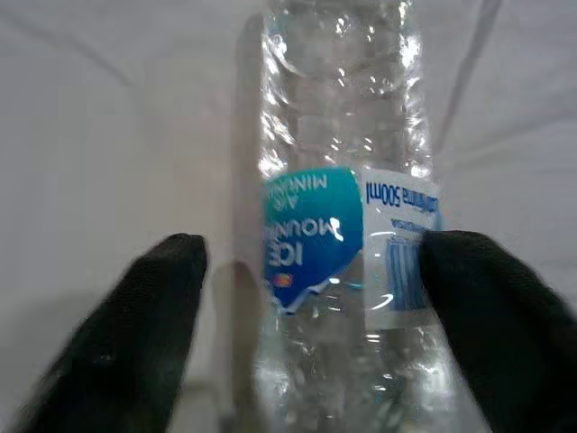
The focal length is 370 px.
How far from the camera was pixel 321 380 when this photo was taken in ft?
0.313

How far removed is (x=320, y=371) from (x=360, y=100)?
3.24 inches

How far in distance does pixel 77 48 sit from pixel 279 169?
0.104 metres

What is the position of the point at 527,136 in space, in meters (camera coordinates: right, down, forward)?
(0.087, -0.029, 0.134)

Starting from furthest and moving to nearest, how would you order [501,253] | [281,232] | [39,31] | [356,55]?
[39,31]
[356,55]
[281,232]
[501,253]

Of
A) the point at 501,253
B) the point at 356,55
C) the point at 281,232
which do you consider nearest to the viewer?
the point at 501,253

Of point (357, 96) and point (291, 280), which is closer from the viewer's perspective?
point (291, 280)

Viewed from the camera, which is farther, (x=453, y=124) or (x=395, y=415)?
(x=453, y=124)

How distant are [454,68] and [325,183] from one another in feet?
0.285

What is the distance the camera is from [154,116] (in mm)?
139

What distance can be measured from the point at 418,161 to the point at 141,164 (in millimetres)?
97

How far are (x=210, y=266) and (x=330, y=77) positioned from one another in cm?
7.5

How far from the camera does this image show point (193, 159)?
5.29 inches

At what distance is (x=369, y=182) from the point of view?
9.5cm

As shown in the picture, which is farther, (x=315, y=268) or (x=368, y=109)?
(x=368, y=109)

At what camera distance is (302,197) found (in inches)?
3.87

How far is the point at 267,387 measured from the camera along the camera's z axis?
0.329ft

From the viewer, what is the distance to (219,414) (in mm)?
113

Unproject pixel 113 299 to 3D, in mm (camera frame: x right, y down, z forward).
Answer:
(-32, 15, 65)

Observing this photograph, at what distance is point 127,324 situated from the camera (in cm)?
6.1

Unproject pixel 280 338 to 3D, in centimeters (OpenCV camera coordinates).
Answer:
(-0.3, 3.3, 9.9)

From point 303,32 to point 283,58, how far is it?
0.012 metres

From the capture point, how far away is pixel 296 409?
9.6 cm
